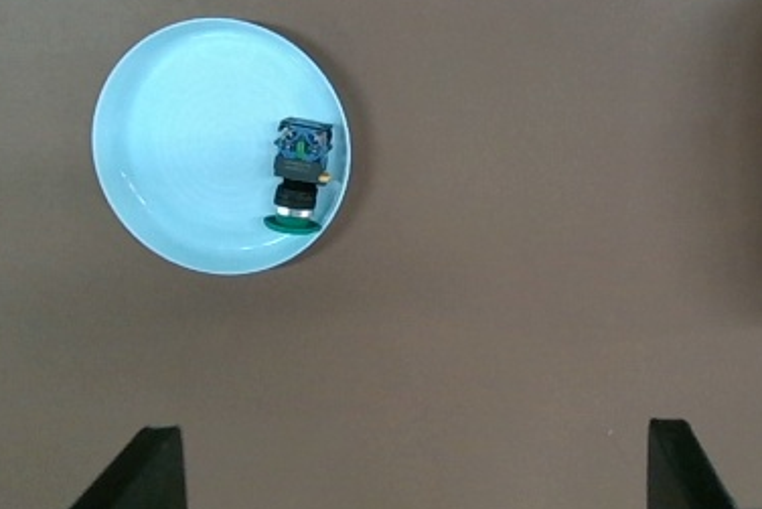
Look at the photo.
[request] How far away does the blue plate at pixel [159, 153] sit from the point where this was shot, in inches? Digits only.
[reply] 22.4
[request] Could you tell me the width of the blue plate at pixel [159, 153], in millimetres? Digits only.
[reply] 186
